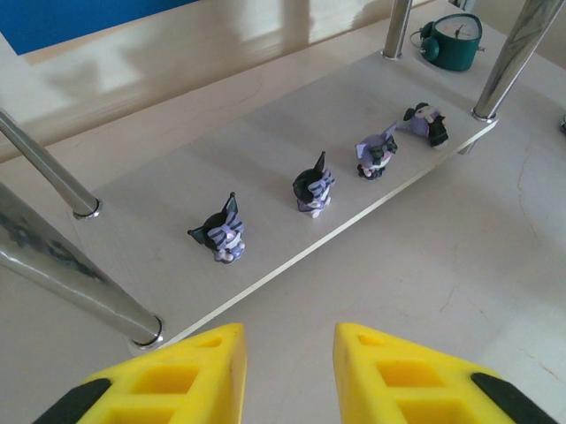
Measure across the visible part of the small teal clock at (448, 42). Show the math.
Physical size ≈ 8.7 cm
Edge pixels: (421, 42), (478, 42)
Size in the image = 478 − 421 = 57 px
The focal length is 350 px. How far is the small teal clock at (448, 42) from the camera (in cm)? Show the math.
Depth = focal length × physical size / size in the image = 350 × 8.7 / 57 = 53.4 cm
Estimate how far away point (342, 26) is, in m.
0.66
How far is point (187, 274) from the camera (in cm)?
33.2
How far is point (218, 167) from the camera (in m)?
0.40
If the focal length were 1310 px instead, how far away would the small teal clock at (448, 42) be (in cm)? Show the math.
Depth = focal length × physical size / size in the image = 1310 × 8.7 / 57 = 199.9 cm
